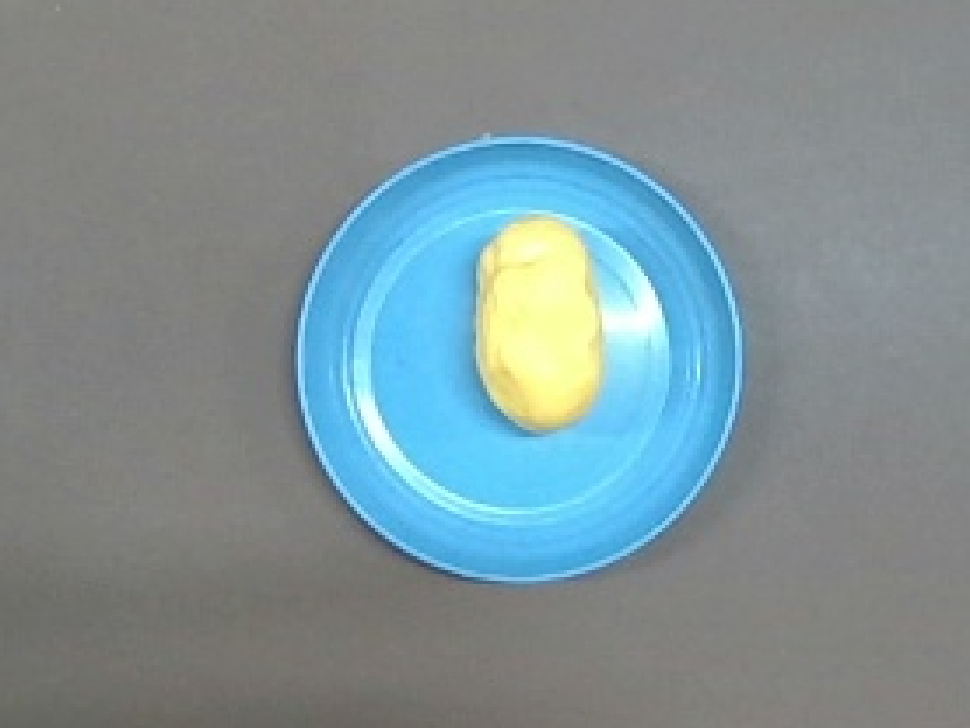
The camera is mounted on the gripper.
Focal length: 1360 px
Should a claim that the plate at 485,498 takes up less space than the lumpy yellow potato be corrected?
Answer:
yes
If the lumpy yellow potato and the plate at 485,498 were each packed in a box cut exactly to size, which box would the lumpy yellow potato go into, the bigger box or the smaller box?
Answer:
the smaller box
